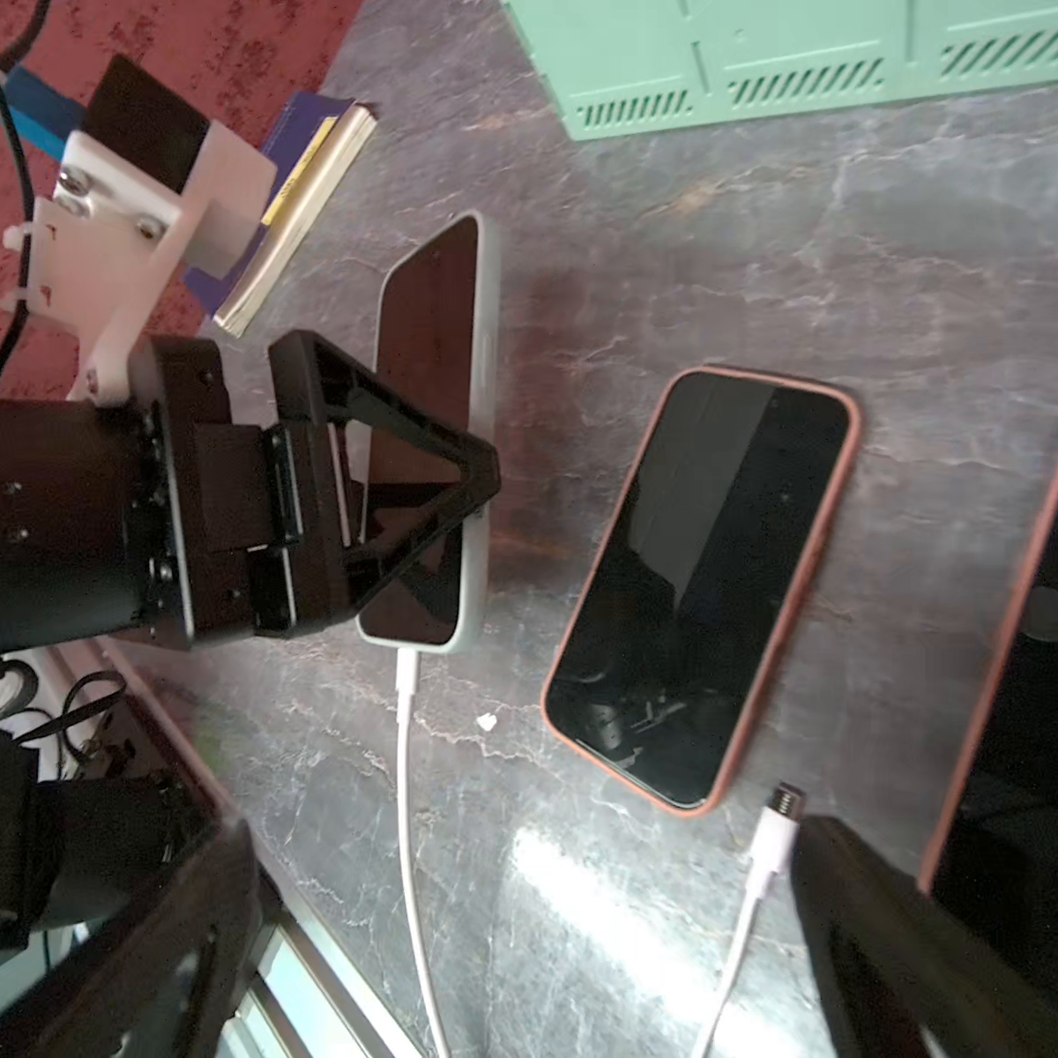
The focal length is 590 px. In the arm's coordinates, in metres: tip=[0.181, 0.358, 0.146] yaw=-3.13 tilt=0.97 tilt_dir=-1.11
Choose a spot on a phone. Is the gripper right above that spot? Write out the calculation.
Phone: at (721, 523)
Going straight down, the gripper lands at: (726, 814)
Offset right in the image ≈ 0.011 m
Offset up in the image ≈ 0.094 m
Image right, in the arm's axes = (cos(yaw), sin(yaw)) = (cos(-3.13), sin(-3.13)) = (-1.000, -0.012)
Image up, in the arm's axes = (-sin(yaw), cos(yaw)) = (0.012, -1.000)
Move = offset right × image right + offset up × image up = 0.011 × (-1.000, -0.012) + 0.094 × (0.012, -1.000) = (-0.010, -0.094) m
Target = tip + move = (0.181, 0.358) + (-0.010, -0.094) = (0.171, 0.264) m
Length of the move = √((-0.010)² + (-0.094)²) = 0.095 m
Lined up (within 0.02 m)? 0.095 ≥ 0.02, so no
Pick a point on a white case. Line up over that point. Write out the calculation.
White case: at (486, 306)
Going straight down, the gripper lands at: (726, 814)
Offset right in the image ≈ -0.044 m
Offset up in the image ≈ 0.156 m
Image right, in the arm's axes = (cos(yaw), sin(yaw)) = (cos(-3.13), sin(-3.13)) = (-1.000, -0.012)
Image up, in the arm's axes = (-sin(yaw), cos(yaw)) = (0.012, -1.000)
Move = offset right × image right + offset up × image up = -0.044 × (-1.000, -0.012) + 0.156 × (0.012, -1.000) = (0.046, -0.155) m
Target = tip + move = (0.181, 0.358) + (0.046, -0.155) = (0.227, 0.203) m
Length of the move = √(0.046² + (-0.155)²) = 0.162 m
Lined up before the move (within 0.02 m)? 0.162 ≥ 0.02, so no
